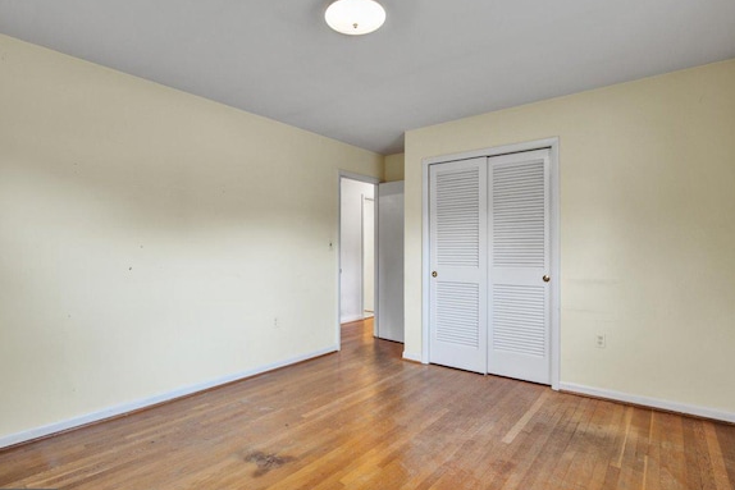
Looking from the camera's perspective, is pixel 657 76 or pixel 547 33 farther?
pixel 657 76

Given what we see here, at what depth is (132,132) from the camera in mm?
2988

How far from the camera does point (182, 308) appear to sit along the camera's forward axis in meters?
3.29

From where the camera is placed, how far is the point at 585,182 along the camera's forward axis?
10.4 feet

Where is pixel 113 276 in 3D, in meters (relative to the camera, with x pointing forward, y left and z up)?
(2.89, 1.84, -0.23)

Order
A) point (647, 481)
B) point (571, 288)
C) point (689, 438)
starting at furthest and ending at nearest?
point (571, 288)
point (689, 438)
point (647, 481)

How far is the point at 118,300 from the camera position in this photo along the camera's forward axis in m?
2.91

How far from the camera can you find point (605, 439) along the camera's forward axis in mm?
2451

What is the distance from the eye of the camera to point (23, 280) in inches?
99.0

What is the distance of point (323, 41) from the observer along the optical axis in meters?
2.45

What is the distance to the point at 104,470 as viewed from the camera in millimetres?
2213

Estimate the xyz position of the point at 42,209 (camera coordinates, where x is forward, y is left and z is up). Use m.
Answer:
(2.59, 2.10, 0.23)

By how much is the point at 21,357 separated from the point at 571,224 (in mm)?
4051

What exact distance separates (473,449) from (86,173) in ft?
10.4

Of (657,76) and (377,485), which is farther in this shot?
(657,76)

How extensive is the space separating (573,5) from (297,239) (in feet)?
10.3

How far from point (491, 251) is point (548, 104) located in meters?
1.40

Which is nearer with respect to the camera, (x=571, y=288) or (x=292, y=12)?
(x=292, y=12)

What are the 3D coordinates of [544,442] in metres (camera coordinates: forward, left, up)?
(2.43, -1.13, -1.25)

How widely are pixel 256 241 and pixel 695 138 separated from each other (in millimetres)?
3692

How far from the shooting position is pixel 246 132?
375cm

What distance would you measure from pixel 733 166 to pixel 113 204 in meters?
4.38

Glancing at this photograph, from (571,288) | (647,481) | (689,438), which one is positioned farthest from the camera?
(571,288)
